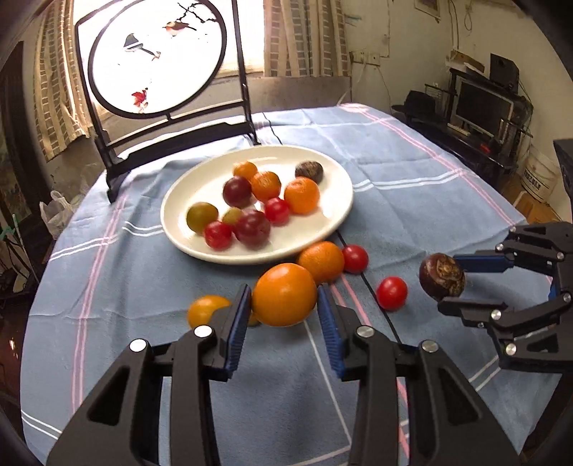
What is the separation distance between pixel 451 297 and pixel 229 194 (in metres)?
0.26

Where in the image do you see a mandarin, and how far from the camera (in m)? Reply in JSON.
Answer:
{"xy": [320, 261], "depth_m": 0.188}

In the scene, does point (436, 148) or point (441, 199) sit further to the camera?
point (436, 148)

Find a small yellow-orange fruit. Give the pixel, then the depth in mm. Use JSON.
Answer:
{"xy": [205, 310], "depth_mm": 161}

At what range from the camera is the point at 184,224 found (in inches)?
10.53

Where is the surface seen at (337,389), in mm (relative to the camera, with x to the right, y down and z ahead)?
(42, 118, 136)

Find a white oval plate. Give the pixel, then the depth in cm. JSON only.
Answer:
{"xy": [200, 179], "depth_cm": 33.3}

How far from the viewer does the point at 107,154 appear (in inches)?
13.86

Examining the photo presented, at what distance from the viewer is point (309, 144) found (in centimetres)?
44.2

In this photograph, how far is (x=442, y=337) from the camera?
14.9 centimetres

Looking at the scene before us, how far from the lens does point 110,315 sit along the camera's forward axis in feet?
0.55

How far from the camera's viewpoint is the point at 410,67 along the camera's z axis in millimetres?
911

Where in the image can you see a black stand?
(157, 57)

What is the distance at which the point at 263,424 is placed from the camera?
118mm

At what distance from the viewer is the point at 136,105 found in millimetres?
316

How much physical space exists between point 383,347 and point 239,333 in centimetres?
5.8

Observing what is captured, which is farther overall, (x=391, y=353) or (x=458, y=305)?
(x=458, y=305)

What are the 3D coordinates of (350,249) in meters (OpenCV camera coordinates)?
(0.066, 0.013, 0.209)

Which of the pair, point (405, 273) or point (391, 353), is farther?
point (405, 273)

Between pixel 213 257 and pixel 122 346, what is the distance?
0.453ft

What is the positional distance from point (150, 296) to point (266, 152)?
29.2 centimetres
